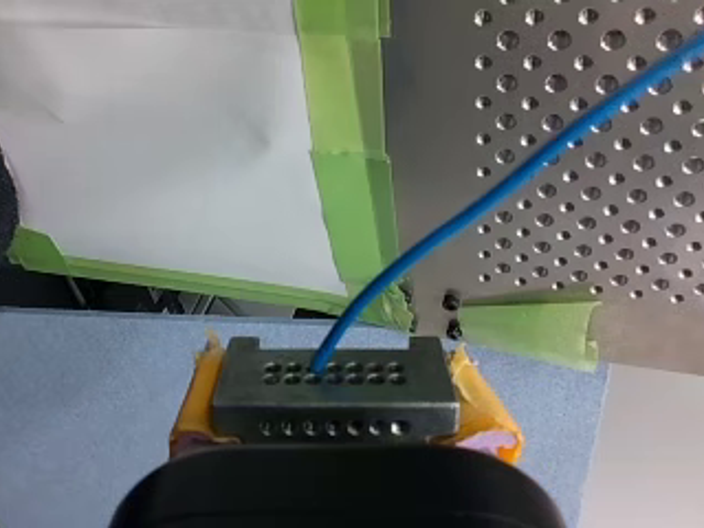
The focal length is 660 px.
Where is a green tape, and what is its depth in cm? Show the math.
Pixel: (537, 331)
Opposite edges: (465, 336), (588, 336)
Apparent span = 588 - 465 = 123 px
Actual span ~ 7.4 cm
Depth = focal length * actual span / apparent span = 660 * 7.4 / 123 = 39.7 cm
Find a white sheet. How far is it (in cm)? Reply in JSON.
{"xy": [148, 117], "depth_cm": 38.4}
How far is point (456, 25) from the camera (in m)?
0.276
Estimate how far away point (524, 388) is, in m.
0.476
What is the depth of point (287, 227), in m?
0.410
